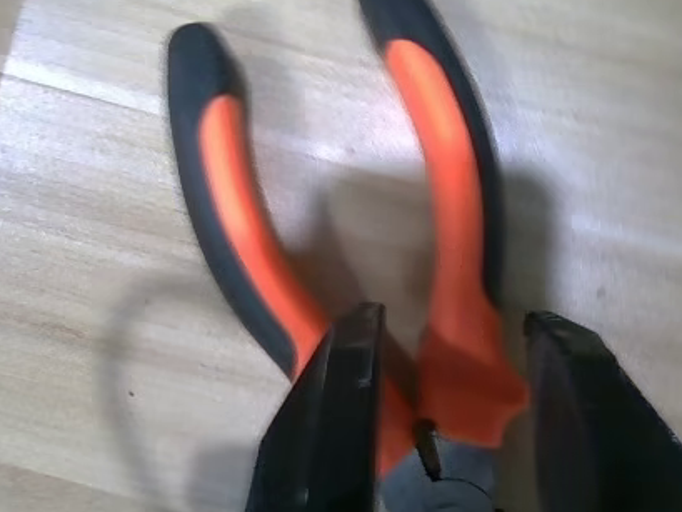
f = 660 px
Input: In this picture, how far from the camera is the point at (386, 254)? Tell me briefly.
Output: About 136 millimeters from the camera.
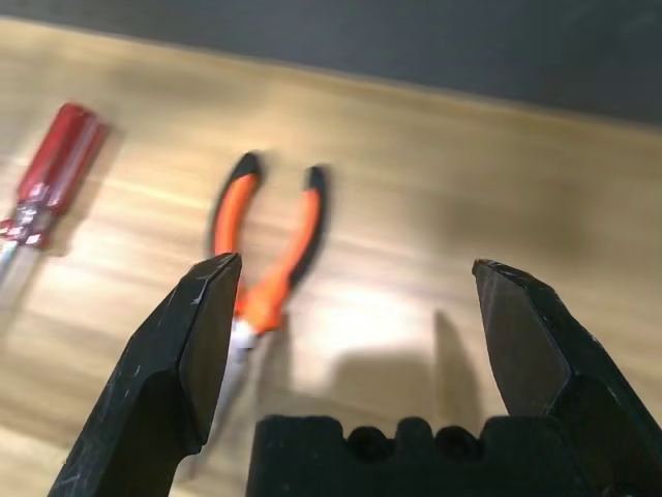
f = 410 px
Input: In this picture, how far from the camera is the point at (585, 91)? Tell me briefly.
Output: About 214 millimeters from the camera.
